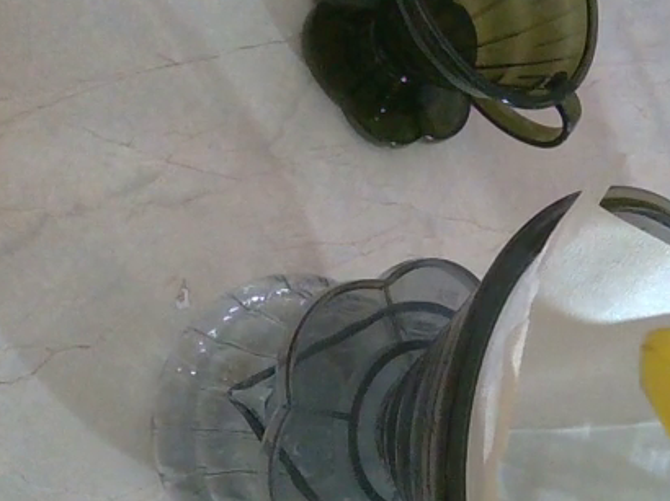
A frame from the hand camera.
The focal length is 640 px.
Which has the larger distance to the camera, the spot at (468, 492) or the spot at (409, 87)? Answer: the spot at (409, 87)
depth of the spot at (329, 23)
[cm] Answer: 29.0 cm
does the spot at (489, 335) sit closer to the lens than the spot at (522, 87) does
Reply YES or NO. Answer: YES
